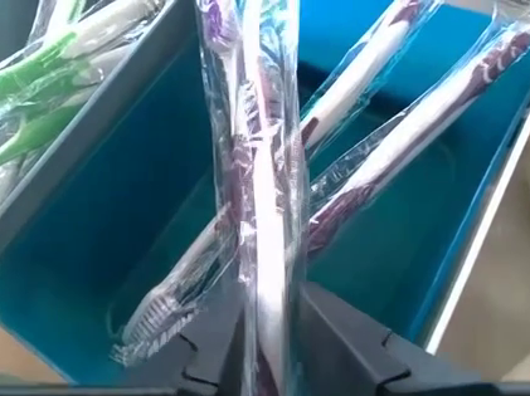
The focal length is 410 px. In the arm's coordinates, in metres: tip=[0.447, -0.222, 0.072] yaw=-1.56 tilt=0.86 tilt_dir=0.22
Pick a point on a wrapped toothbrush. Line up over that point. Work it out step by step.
Wrapped toothbrush: at (259, 189)
Going straight down, the gripper lands at: (276, 294)
Error right in the picture ≈ -0.003 m
Error up in the picture ≈ 0.029 m
Picture right, in the arm's axes = (cos(yaw), sin(yaw)) = (cos(-1.56), sin(-1.56)) = (0.011, -1.000)
Picture up, in the arm's axes = (-sin(yaw), cos(yaw)) = (1.000, 0.011)
Move = error right · picture right + error up · picture up = -0.003 · (0.011, -1.000) + 0.029 · (1.000, 0.011) = (0.029, 0.003) m
Goal = tip + move = (0.447, -0.222) + (0.029, 0.003) = (0.476, -0.219) m
Length of the move = √(0.029² + 0.003²) = 0.029 m
Lined up before moving (within 0.02 m)? 0.029 ≥ 0.02, so no
